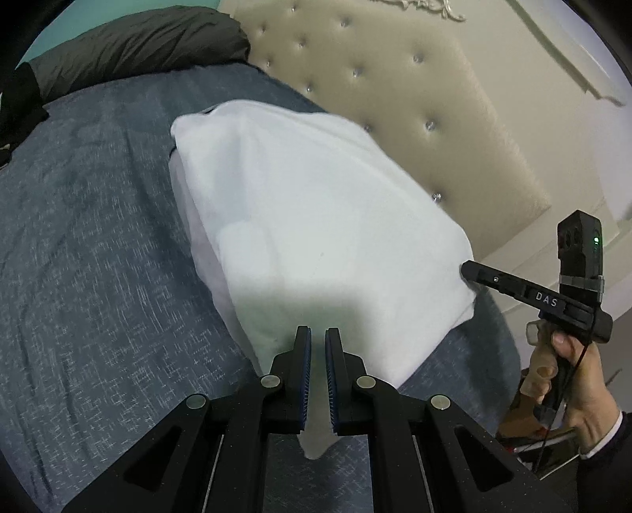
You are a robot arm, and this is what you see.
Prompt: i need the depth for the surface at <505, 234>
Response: Maybe 29.7 cm.

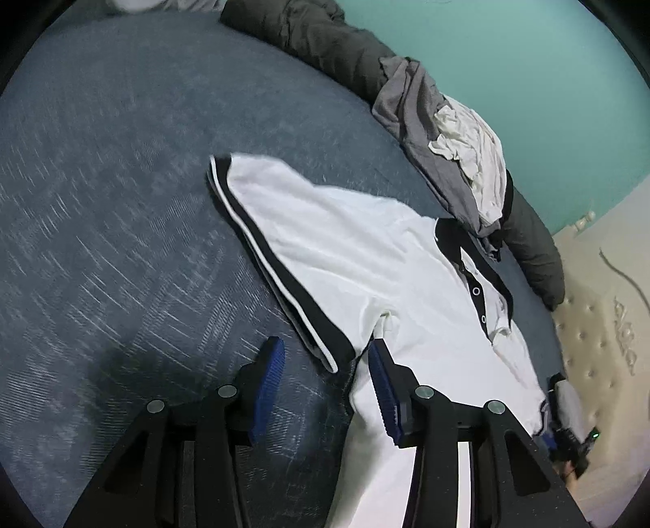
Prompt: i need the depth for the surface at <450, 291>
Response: Maybe 27.3 cm.

